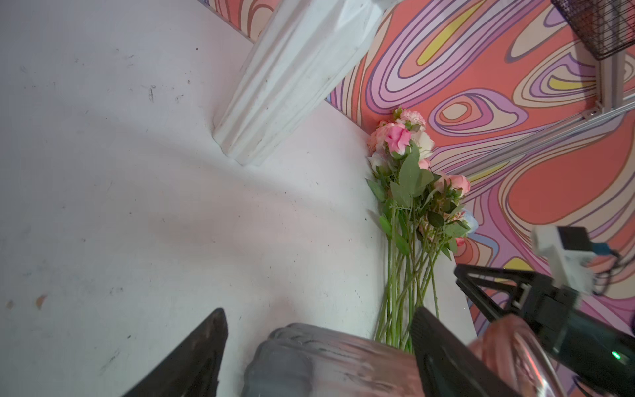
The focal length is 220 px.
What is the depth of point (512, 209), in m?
0.661
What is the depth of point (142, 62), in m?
0.254
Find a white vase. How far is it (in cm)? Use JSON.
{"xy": [316, 37], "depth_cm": 17.1}
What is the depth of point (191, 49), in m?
0.308
